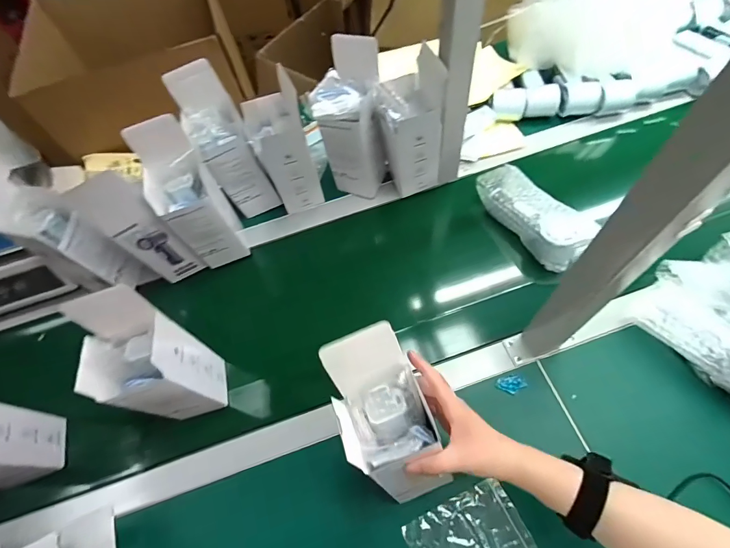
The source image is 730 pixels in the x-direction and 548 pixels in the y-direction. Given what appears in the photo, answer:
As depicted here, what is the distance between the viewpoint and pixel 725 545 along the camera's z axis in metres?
0.290

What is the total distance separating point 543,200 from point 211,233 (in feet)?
1.700

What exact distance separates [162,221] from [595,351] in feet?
2.054

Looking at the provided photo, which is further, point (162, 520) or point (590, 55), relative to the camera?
point (590, 55)

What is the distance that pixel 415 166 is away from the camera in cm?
63.1

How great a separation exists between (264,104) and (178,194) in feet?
0.610

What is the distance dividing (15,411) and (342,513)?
0.522 meters

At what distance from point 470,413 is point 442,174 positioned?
43.6 cm

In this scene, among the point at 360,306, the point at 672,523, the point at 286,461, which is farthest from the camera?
the point at 360,306

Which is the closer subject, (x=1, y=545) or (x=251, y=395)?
(x=1, y=545)

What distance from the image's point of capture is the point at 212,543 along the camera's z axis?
1.852ft

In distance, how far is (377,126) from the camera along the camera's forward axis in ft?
1.989

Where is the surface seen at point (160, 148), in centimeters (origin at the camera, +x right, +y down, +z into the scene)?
(-27.6, -17.0, 51.8)

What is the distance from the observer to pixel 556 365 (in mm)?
530

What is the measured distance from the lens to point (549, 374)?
528mm

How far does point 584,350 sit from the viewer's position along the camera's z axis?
528 mm

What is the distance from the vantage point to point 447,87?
0.515 m

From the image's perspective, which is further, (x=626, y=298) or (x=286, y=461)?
(x=286, y=461)

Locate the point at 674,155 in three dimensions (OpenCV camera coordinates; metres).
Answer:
(0.196, -0.075, 0.243)

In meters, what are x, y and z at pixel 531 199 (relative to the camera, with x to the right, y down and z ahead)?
(0.263, -0.119, 0.607)

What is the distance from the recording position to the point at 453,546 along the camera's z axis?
0.451 meters

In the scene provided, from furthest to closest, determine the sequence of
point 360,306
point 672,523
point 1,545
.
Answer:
point 360,306
point 1,545
point 672,523

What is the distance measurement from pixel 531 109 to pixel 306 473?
804mm
